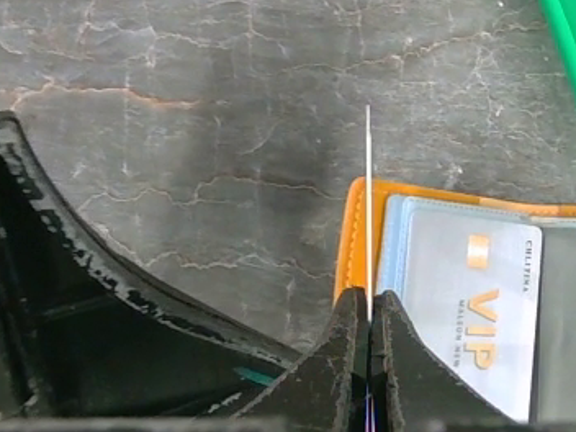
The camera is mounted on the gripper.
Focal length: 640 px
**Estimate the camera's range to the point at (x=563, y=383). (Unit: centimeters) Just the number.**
22.9

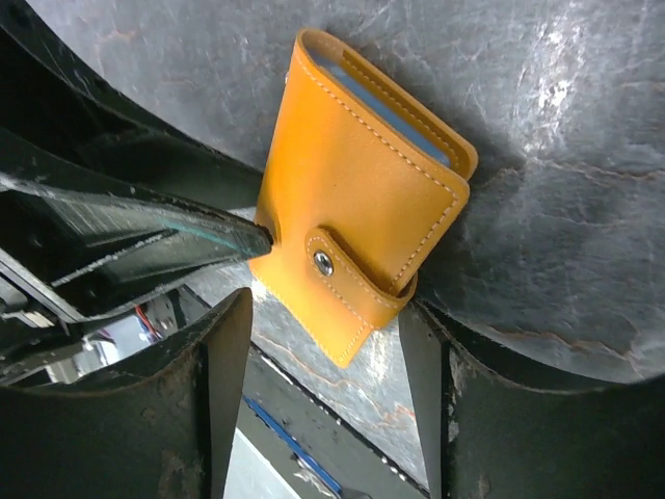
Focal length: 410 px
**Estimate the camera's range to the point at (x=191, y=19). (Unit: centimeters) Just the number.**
19.1

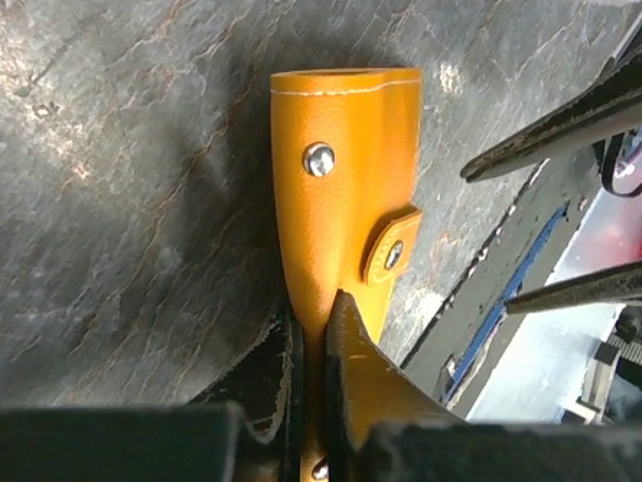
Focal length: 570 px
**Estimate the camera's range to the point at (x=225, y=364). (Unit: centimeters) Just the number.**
15.1

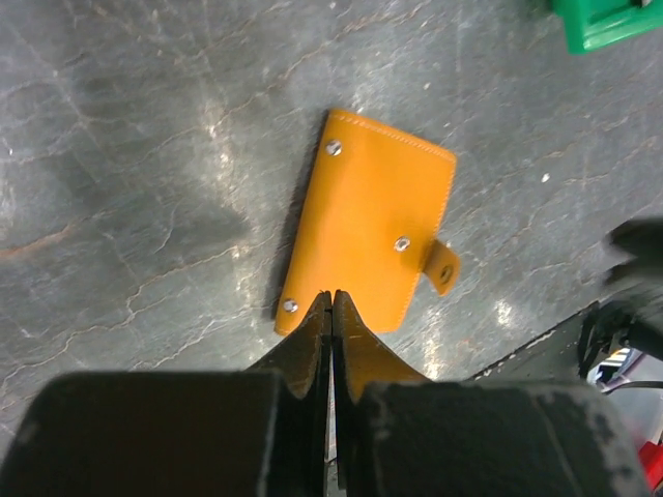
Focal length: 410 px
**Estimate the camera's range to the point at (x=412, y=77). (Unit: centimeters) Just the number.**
19.6

